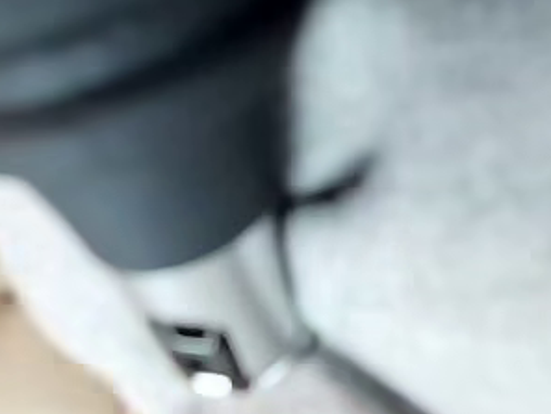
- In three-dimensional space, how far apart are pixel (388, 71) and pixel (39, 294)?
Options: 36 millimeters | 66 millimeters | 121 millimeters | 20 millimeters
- 66 millimeters
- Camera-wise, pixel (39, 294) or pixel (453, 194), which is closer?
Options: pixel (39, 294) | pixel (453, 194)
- pixel (453, 194)
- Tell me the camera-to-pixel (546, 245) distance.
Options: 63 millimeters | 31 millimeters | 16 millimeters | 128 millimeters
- 63 millimeters
